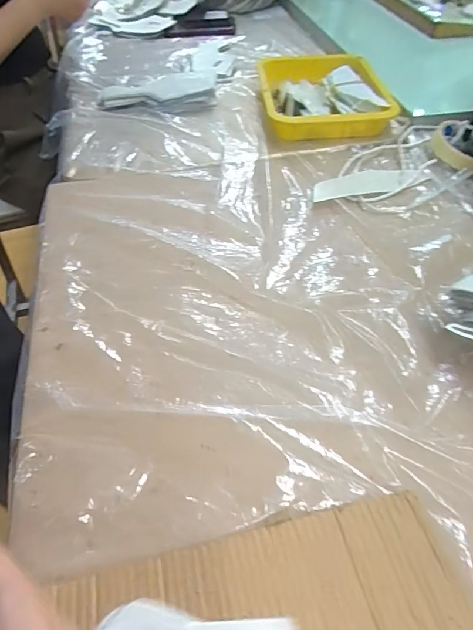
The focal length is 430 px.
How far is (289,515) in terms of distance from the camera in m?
0.31

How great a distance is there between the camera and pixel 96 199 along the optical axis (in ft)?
1.85

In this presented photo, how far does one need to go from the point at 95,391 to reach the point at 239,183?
351mm

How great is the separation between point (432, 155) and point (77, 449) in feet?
1.90

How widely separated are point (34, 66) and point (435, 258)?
0.75 meters

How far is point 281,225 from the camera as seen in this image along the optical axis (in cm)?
52.7

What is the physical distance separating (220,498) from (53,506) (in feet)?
0.41

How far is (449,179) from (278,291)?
0.29 metres

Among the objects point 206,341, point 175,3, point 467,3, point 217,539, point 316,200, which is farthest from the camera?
point 175,3

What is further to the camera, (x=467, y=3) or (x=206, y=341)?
(x=467, y=3)

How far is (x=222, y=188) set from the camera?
1.888 ft

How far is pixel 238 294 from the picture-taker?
448mm

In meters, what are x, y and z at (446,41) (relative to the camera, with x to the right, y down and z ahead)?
(0.410, -0.532, 0.834)

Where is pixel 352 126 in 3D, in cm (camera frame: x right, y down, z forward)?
(16.7, -27.2, 61.9)

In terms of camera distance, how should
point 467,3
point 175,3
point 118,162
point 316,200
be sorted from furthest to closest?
point 175,3
point 467,3
point 118,162
point 316,200

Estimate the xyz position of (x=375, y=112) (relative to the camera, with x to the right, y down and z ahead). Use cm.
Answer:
(19.8, -28.8, 61.1)

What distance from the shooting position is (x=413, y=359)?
0.39m

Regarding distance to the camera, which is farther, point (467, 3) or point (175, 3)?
point (175, 3)

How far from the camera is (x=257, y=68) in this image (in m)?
0.78

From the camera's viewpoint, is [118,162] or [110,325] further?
[118,162]

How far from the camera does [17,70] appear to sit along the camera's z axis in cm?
75.7

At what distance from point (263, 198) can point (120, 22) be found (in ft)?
2.35

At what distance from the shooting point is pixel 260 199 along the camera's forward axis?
558mm
